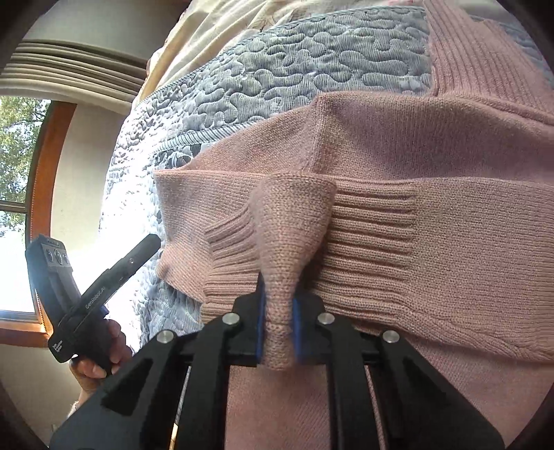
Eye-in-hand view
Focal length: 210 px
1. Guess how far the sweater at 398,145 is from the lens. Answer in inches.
4.7 in
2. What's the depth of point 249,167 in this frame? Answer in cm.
18.4 cm
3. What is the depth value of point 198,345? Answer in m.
0.063 m
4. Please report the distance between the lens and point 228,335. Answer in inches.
2.9 in
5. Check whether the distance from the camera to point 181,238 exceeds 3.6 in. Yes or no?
yes
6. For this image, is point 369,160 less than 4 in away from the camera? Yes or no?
no
